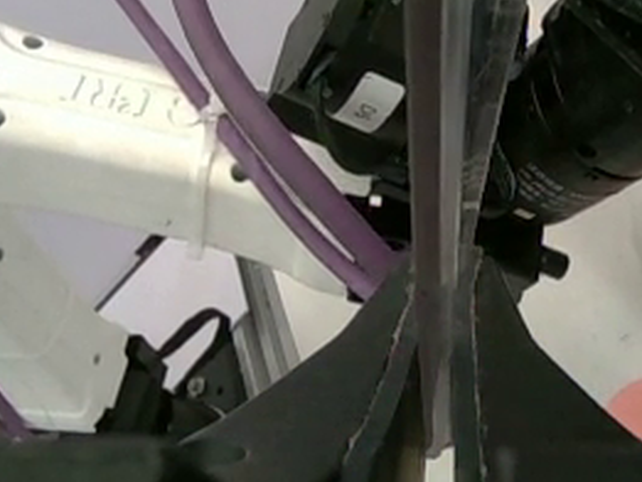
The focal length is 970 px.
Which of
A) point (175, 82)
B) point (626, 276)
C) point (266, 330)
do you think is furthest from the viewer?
point (266, 330)

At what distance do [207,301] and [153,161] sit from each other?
0.499 meters

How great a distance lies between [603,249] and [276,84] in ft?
0.954

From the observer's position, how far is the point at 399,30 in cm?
27.1

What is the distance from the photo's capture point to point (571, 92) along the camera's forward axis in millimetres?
267

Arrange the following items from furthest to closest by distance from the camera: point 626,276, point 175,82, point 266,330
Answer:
point 266,330, point 626,276, point 175,82

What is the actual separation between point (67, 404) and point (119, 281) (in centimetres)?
42.2

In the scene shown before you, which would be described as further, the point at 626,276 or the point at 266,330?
the point at 266,330

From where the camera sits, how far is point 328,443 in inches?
3.07

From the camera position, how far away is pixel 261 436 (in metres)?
0.081

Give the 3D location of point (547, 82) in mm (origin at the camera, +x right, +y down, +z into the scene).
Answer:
(66, -47, 276)

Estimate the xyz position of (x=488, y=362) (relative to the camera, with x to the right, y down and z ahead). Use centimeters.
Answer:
(1.7, 1.2, 9.7)

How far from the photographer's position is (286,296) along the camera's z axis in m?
0.763

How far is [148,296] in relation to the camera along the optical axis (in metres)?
0.939

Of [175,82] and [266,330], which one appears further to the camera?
[266,330]

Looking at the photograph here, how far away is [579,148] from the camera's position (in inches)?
11.04

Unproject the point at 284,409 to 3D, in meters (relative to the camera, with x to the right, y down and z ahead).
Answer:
(-0.003, 0.015, 0.088)

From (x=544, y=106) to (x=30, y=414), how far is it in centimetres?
41.8

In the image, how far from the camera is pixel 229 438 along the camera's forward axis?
7.9cm

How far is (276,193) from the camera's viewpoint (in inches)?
13.38

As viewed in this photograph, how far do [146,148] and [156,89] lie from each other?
2.6 cm

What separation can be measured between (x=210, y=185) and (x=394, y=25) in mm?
111
